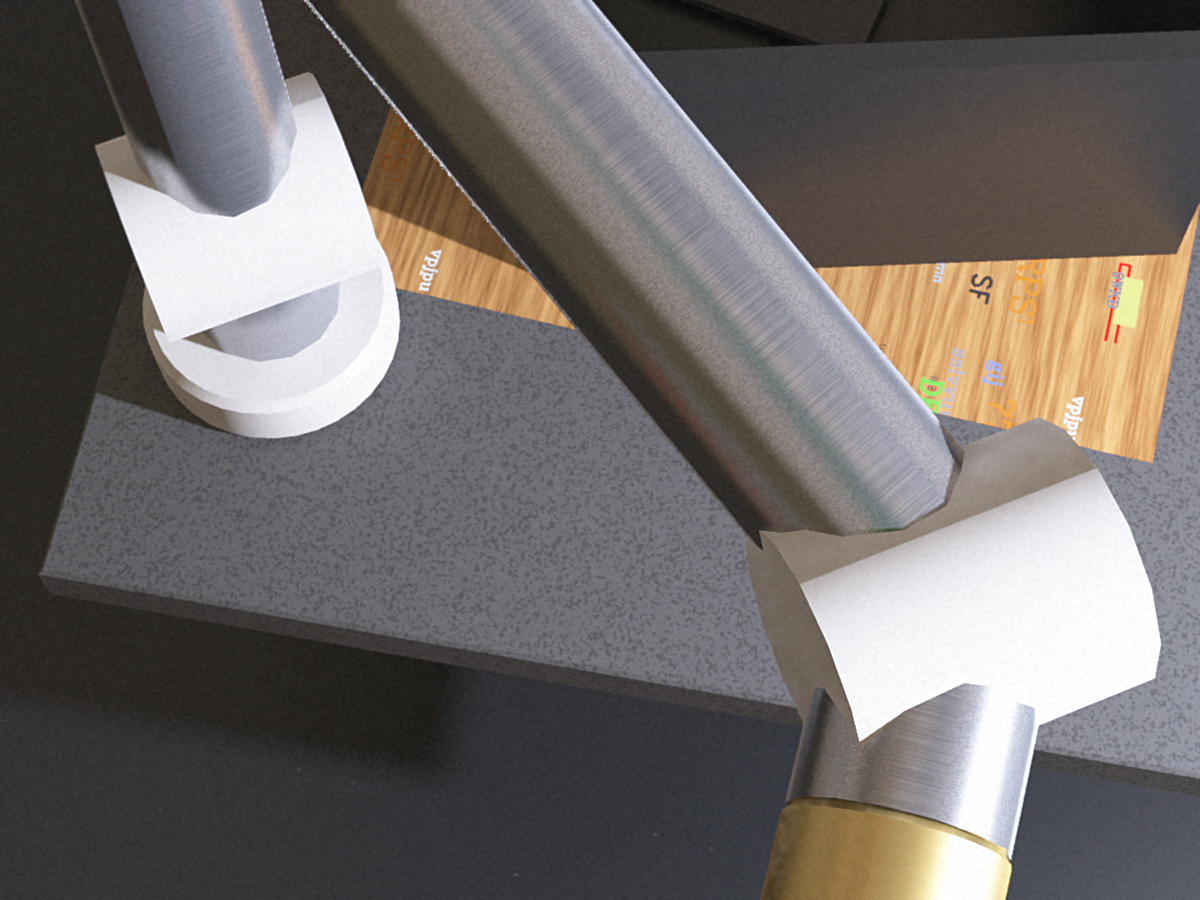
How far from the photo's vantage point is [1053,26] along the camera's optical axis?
1152mm

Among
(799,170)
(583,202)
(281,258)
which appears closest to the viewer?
(583,202)

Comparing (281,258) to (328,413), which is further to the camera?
(328,413)

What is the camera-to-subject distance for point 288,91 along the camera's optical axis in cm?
96.6

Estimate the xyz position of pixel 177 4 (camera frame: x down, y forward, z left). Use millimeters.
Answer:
(-164, 857, 155)

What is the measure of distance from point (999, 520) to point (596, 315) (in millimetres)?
132

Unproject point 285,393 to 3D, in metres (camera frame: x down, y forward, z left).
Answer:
(-0.025, 1.042, 0.141)

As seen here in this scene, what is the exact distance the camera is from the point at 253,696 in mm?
1655

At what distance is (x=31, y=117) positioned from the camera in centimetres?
184.8

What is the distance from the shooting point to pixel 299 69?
1.15 meters

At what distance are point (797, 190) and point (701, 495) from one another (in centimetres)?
14.4

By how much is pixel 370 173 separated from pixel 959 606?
1.774ft

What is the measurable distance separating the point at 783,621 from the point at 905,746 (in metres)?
0.07

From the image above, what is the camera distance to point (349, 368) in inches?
41.23

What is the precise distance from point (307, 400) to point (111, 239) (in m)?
0.81

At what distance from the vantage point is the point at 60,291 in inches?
70.32

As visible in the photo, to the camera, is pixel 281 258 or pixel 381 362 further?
pixel 381 362

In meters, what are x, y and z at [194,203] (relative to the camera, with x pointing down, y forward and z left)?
(-0.099, 0.937, 0.163)

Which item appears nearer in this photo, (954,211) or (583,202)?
(583,202)

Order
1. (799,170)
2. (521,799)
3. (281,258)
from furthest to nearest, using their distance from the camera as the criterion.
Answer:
(521,799), (799,170), (281,258)

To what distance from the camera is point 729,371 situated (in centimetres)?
67.6

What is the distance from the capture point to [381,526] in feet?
3.46

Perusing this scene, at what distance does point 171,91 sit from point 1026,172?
0.38m
